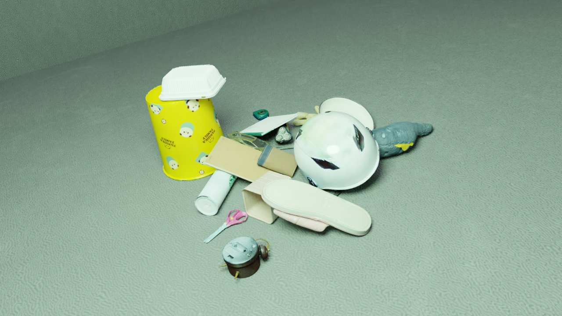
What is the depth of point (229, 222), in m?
1.032
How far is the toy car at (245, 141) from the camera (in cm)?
131.4
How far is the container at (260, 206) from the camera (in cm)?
106.0
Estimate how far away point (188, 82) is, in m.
1.131
